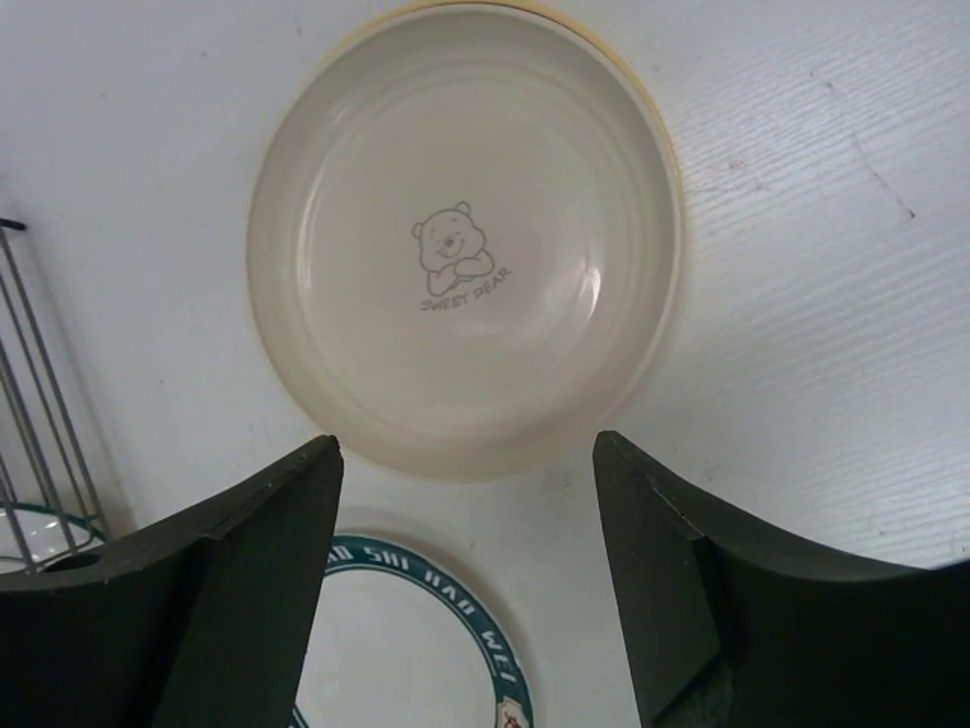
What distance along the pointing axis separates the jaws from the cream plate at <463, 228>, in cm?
Still 13.8 cm.

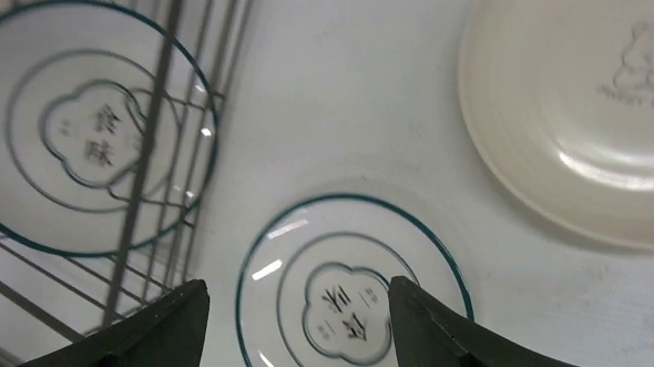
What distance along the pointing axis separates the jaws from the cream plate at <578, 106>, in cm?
Still 12.5 cm.

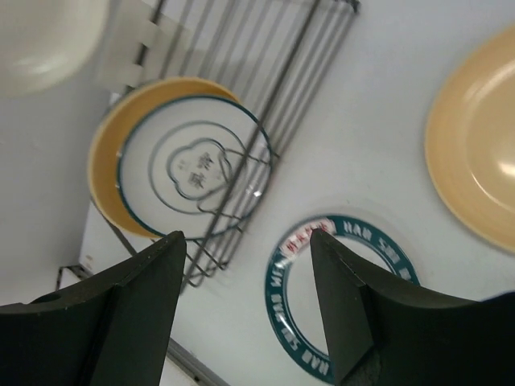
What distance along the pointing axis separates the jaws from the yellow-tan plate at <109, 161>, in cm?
Still 15.2 cm.

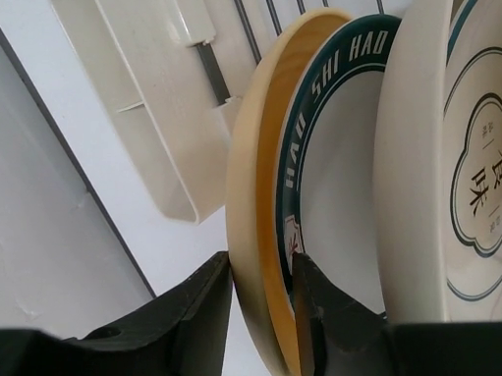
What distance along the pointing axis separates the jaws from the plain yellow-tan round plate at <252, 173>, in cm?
Still 1.7 cm.

